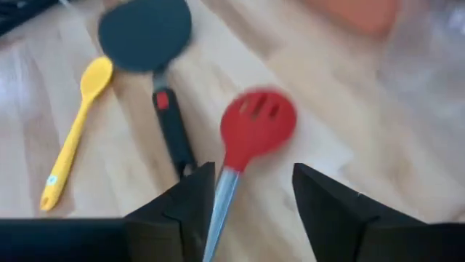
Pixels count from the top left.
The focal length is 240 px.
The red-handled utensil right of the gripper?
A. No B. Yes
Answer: B
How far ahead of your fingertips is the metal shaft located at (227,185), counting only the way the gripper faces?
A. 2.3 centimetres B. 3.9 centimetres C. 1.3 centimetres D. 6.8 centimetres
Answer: D
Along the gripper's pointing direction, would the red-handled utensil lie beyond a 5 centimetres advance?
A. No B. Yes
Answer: B
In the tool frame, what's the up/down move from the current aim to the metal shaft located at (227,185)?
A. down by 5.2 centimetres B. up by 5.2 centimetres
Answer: A
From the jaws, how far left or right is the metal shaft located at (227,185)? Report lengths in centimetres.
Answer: left by 1.6 centimetres
